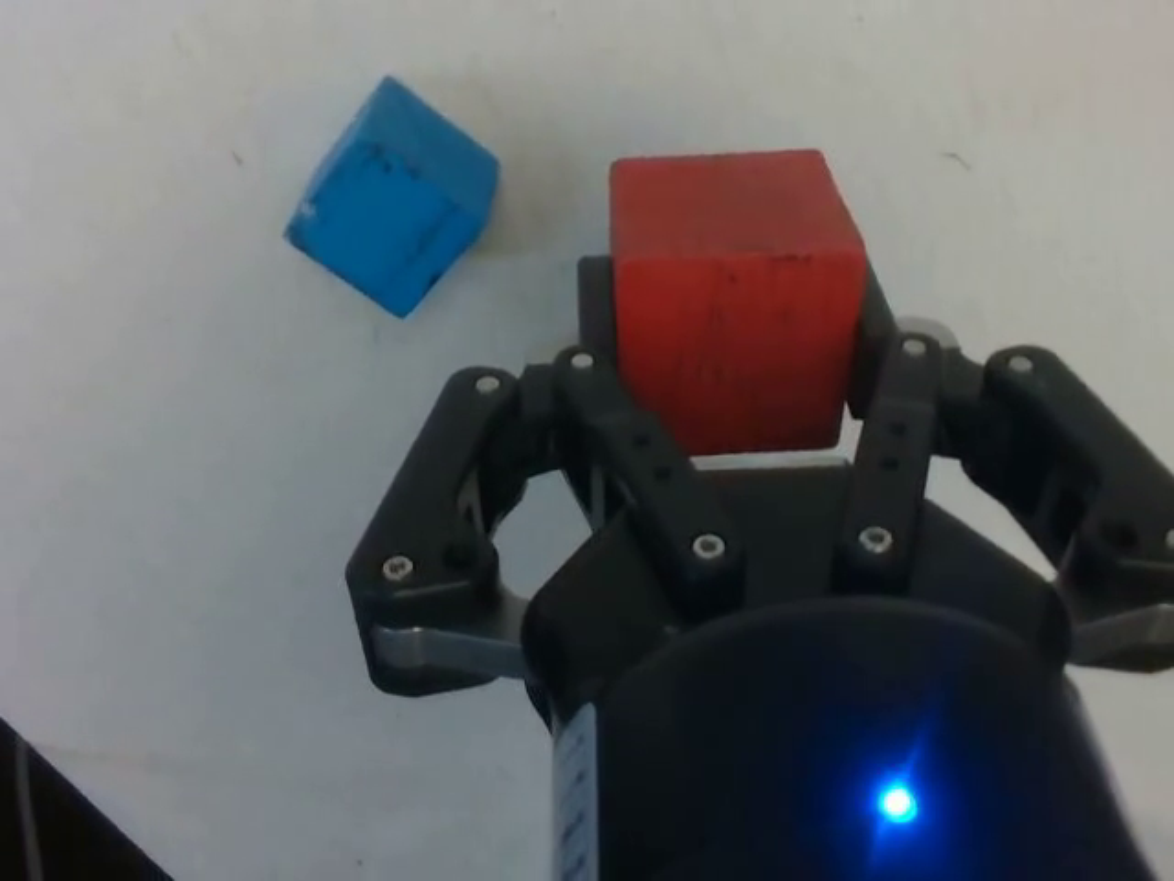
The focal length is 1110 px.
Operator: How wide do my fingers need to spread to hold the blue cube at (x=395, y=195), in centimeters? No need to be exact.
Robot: 5cm.
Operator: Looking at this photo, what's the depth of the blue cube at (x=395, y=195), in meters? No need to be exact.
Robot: 0.36m.
